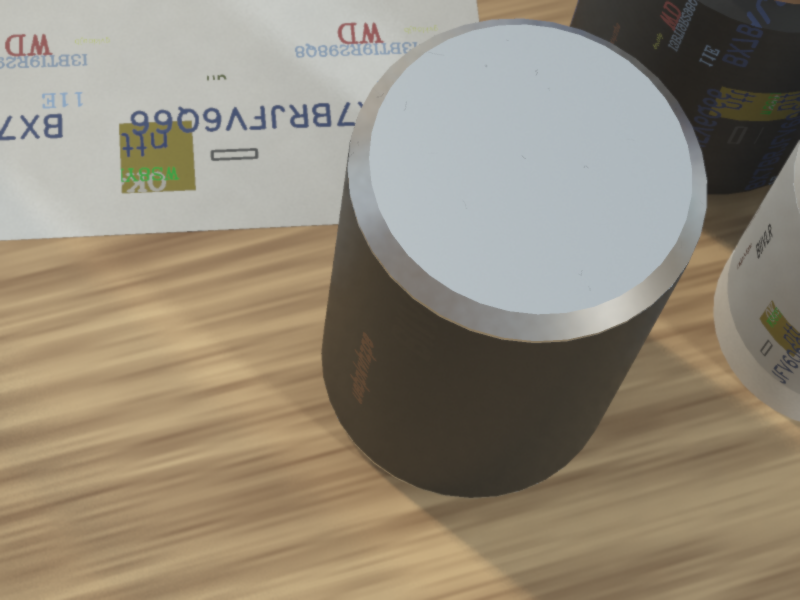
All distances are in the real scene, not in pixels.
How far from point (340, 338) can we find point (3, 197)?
0.112 meters

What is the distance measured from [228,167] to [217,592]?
115 mm

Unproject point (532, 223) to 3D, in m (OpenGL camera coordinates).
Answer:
(0.026, 0.015, -0.369)

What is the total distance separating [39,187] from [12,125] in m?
0.020

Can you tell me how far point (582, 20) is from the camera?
48.1cm

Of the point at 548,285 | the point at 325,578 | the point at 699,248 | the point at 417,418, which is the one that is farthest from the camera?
the point at 699,248

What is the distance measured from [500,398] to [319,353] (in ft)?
0.297

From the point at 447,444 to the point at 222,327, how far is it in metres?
0.079

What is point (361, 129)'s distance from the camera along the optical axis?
14.85 inches

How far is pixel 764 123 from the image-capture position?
45.9 centimetres

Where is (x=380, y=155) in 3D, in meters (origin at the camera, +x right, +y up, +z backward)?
(-0.004, 0.029, -0.372)

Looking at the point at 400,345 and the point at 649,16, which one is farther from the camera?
the point at 649,16

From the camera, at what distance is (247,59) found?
1.657 feet

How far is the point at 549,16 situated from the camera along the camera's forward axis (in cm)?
52.0

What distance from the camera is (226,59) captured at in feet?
1.655

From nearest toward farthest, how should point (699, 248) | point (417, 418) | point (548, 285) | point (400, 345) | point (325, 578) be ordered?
point (548, 285) < point (400, 345) < point (417, 418) < point (325, 578) < point (699, 248)

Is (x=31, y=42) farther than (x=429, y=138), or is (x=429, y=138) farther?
(x=31, y=42)

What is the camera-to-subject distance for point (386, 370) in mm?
405

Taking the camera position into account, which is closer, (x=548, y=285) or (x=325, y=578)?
(x=548, y=285)

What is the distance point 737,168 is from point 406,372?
0.130 metres

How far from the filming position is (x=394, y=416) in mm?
423

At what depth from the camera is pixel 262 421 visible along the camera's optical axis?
464 millimetres

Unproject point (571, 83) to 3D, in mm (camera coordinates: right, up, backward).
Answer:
(35, 45, -383)
